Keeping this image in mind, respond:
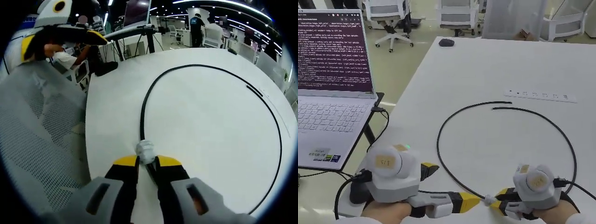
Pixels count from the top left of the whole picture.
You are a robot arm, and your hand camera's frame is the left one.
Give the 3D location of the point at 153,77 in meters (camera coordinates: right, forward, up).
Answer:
(0.011, 0.257, 0.095)

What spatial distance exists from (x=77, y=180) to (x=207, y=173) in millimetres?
202

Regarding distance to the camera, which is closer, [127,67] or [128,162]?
[128,162]

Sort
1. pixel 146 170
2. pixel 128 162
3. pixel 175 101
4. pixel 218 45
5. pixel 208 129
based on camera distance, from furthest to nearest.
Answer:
pixel 218 45, pixel 175 101, pixel 208 129, pixel 146 170, pixel 128 162

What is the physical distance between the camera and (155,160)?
10.7 cm

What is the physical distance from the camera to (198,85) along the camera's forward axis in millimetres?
214

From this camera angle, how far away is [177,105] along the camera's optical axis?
181 mm

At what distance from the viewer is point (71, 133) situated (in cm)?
16.1

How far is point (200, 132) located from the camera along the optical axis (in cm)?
13.8

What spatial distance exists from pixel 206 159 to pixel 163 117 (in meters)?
0.098

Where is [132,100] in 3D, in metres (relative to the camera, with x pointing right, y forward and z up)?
(-0.035, 0.203, 0.024)

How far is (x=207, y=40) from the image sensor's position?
5.318 feet

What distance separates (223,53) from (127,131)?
29.05 inches

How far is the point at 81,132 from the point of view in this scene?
0.184m

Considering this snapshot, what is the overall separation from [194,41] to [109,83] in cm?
346.4

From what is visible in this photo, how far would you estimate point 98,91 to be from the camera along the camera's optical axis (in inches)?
9.98

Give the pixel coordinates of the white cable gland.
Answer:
(145, 151)

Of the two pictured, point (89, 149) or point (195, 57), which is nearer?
point (89, 149)
